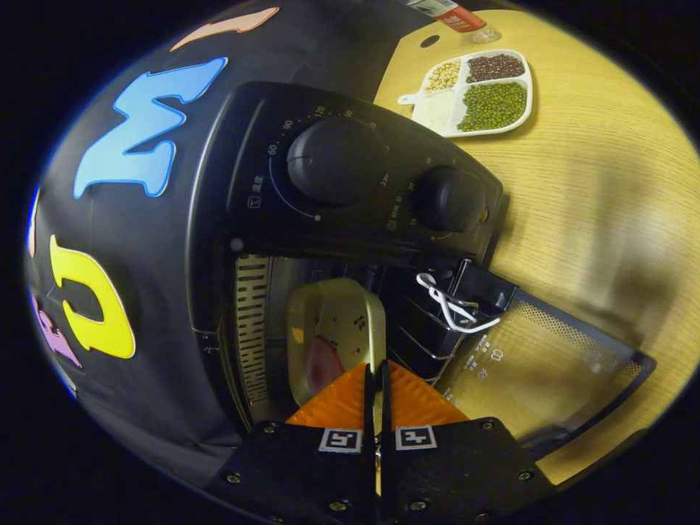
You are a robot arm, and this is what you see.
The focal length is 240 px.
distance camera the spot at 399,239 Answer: approximately 11.6 centimetres
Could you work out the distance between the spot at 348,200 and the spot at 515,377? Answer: approximately 18.5 centimetres
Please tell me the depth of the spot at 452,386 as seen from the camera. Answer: approximately 17.9 centimetres
